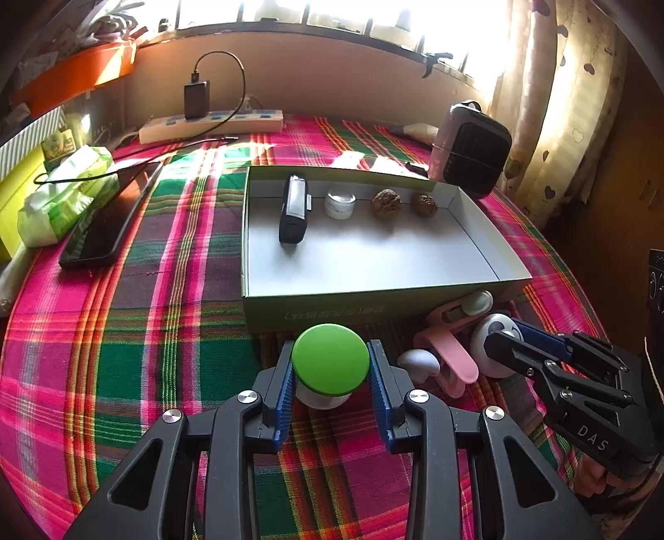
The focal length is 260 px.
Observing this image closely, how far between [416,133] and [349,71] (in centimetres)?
20.5

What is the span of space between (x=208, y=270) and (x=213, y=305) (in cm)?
3.1

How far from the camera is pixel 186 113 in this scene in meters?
0.30

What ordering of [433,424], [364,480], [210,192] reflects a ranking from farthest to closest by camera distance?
[210,192] → [364,480] → [433,424]

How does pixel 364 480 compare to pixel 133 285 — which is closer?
pixel 364 480

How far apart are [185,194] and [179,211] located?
3.0cm

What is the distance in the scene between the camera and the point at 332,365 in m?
0.10

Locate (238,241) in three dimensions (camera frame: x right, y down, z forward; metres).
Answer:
(-0.073, -0.032, 0.189)

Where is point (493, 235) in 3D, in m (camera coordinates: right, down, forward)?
(0.168, -0.049, 0.225)

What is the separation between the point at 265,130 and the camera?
348 millimetres

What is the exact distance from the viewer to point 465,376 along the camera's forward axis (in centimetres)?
12.5

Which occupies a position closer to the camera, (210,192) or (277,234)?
(277,234)

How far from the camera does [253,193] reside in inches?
8.69

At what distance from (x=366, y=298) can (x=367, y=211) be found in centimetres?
13.3

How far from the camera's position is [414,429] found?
0.222ft

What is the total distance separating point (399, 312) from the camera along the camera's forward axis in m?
0.16

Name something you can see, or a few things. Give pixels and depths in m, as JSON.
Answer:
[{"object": "green-capped mushroom toy", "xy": [329, 359], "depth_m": 0.101}, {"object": "plaid tablecloth", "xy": [124, 332], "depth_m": 0.121}, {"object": "open box", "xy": [373, 310], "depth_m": 0.151}]

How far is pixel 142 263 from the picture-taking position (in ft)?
0.51
